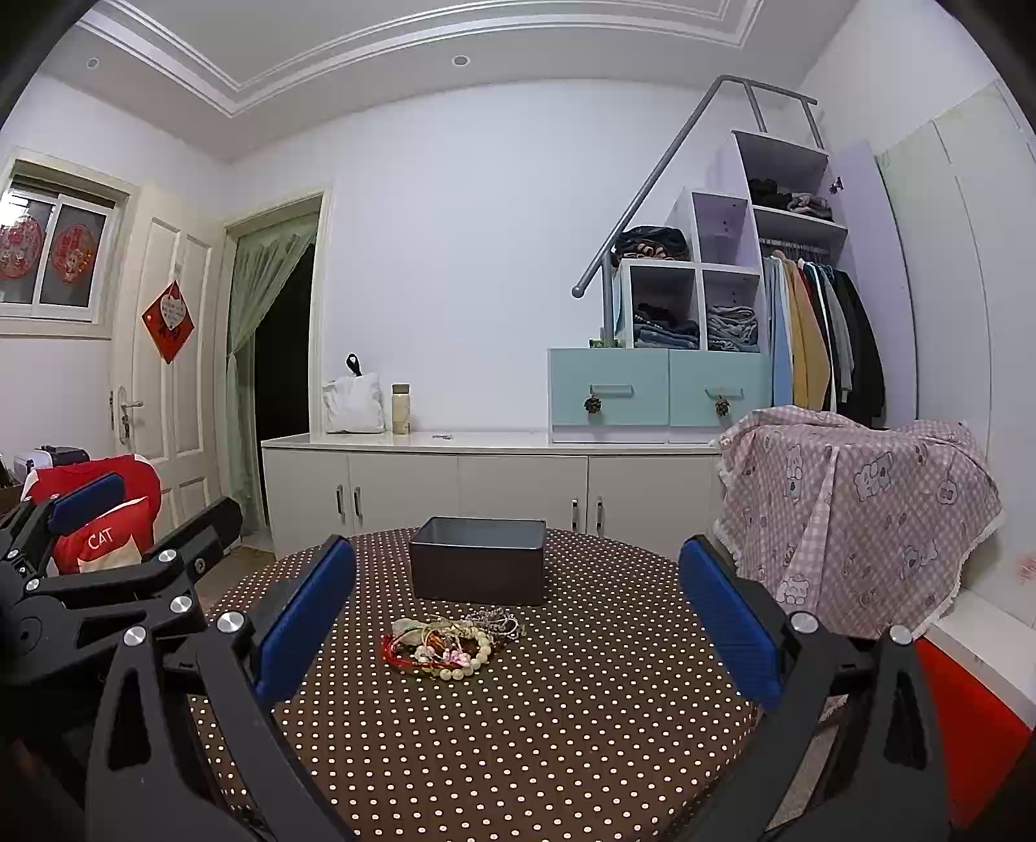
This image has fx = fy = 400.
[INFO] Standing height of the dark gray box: 0.066 meters
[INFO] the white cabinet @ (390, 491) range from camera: 1.189 meters
